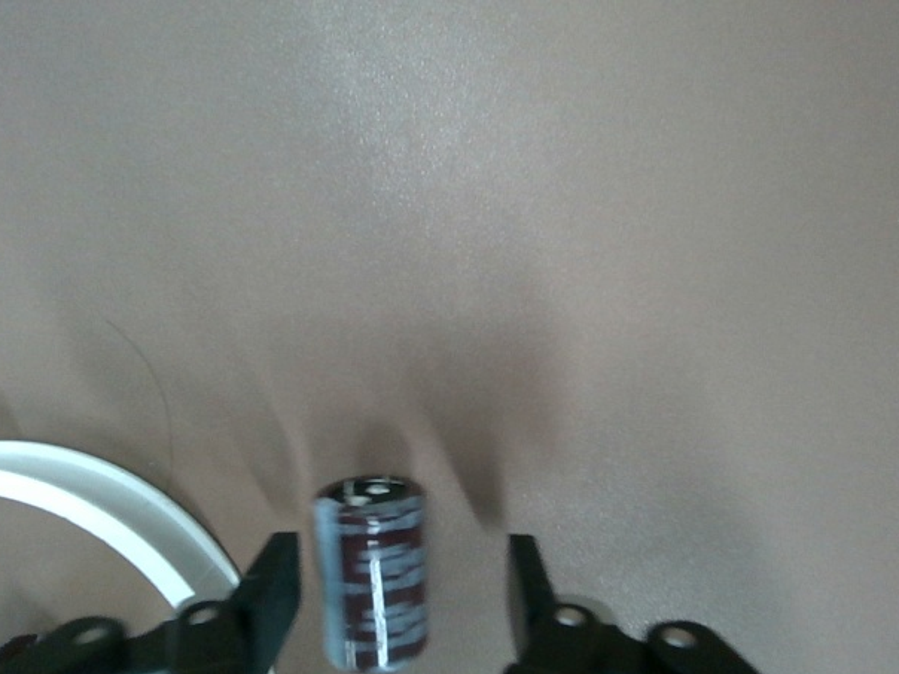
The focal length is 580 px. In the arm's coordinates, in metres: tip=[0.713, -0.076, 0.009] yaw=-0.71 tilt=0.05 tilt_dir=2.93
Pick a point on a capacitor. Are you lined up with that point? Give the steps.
Capacitor: pixel (368, 517)
Where the gripper would land: (401, 581)
Gap right in the picture: about -0.007 m
Gap up in the picture: about 0.023 m
Picture right, in the arm's axes = (cos(yaw), sin(yaw)) = (cos(-0.71), sin(-0.71)) = (0.758, -0.652)
Picture up, in the arm's axes = (-sin(yaw), cos(yaw)) = (0.652, 0.758)
Move = gap right * picture right + gap up * picture up = -0.007 * (0.758, -0.652) + 0.023 * (0.652, 0.758) = (0.010, 0.022) m
New position = tip + move = (0.713, -0.076) + (0.010, 0.022) = (0.723, -0.054) m
Length of the move = sqrt(0.010^2 + 0.022^2) = 0.024 m
Lined up (within 0.02 m)? 0.024 >= 0.02, so no
